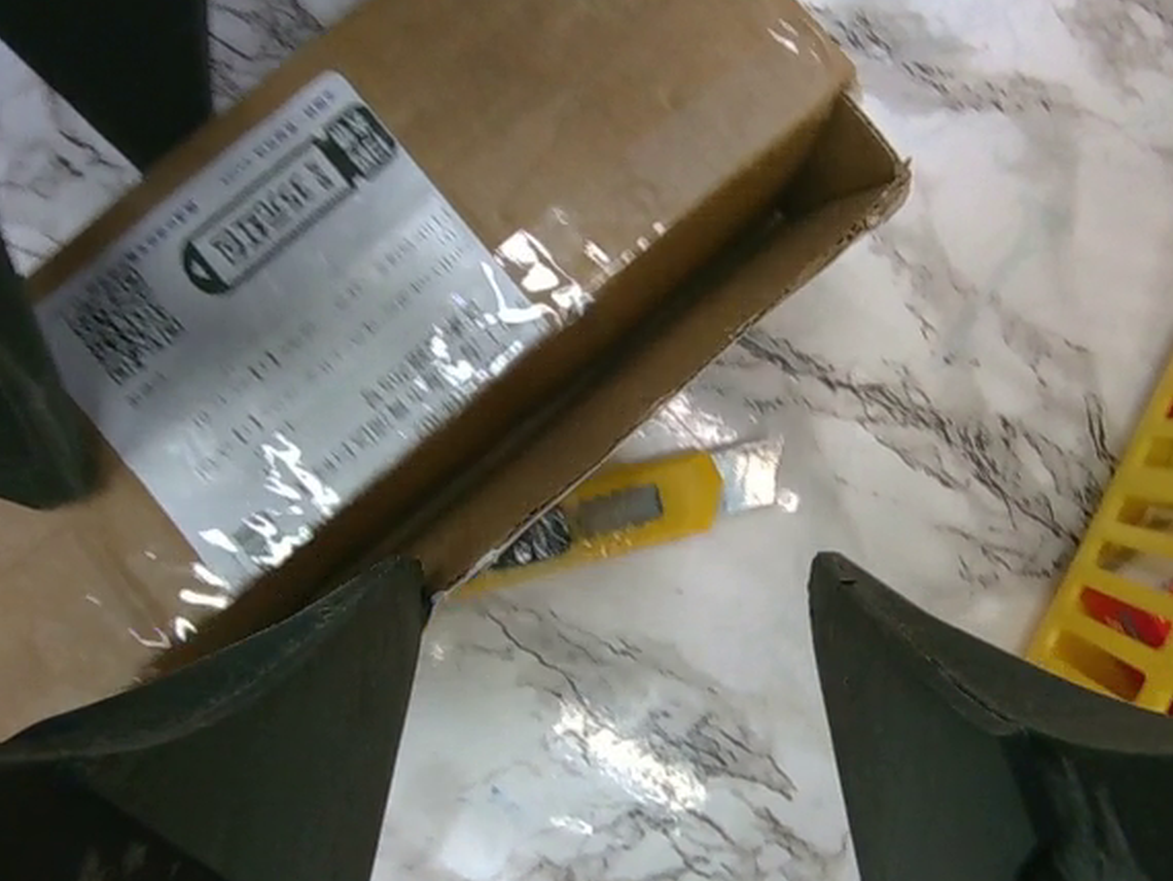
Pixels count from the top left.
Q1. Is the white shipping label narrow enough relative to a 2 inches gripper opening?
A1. no

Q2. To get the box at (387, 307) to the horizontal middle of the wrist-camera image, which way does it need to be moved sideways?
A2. right

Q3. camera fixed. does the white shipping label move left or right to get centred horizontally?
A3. right

